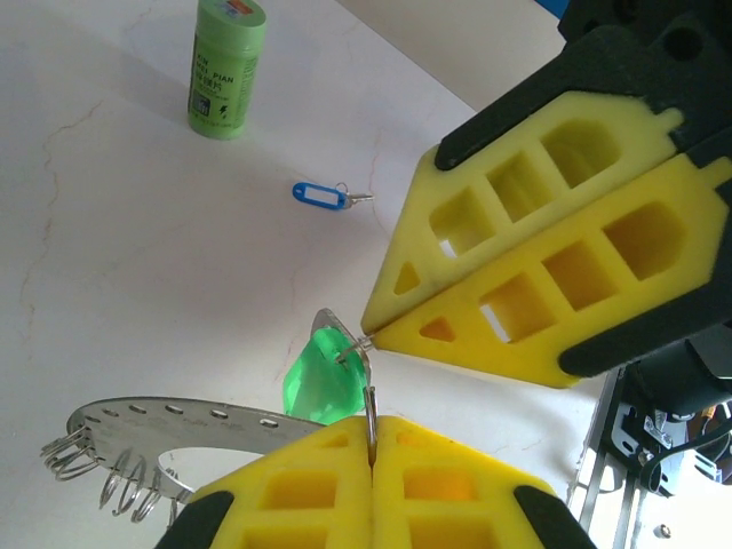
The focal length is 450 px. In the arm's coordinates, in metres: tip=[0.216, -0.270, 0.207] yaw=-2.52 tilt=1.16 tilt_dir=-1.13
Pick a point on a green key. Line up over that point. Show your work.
Green key: pixel (319, 383)
Spot straight below the gripper: below the image
Offset right in the image ≈ -0.006 m
Offset up in the image ≈ 0.023 m
Image right, in the arm's axes = (cos(yaw), sin(yaw)) = (cos(-2.52), sin(-2.52)) = (-0.813, -0.582)
Image up, in the arm's axes = (-sin(yaw), cos(yaw)) = (0.582, -0.813)
Move = offset right × image right + offset up × image up = -0.006 × (-0.813, -0.582) + 0.023 × (0.582, -0.813) = (0.018, -0.015) m
Goal = tip + move = (0.216, -0.270) + (0.018, -0.015) = (0.234, -0.285) m
Distance to move = √(0.018² + (-0.015)²) = 0.023 m
Lined up before the move (within 0.02 m)? 0.023 ≥ 0.02, so no
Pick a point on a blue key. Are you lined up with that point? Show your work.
Blue key: pixel (319, 196)
Spot straight below the gripper: below the image
Offset right in the image ≈ 0.025 m
Offset up in the image ≈ 0.276 m
Image right, in the arm's axes = (cos(yaw), sin(yaw)) = (cos(-2.52), sin(-2.52)) = (-0.813, -0.582)
Image up, in the arm's axes = (-sin(yaw), cos(yaw)) = (0.582, -0.813)
Move = offset right × image right + offset up × image up = 0.025 × (-0.813, -0.582) + 0.276 × (0.582, -0.813) = (0.140, -0.239) m
Goal = tip + move = (0.216, -0.270) + (0.140, -0.239) = (0.356, -0.509) m
Distance to move = √(0.140² + (-0.239)²) = 0.277 m
Lined up (within 0.02 m)? 0.277 ≥ 0.02, so no
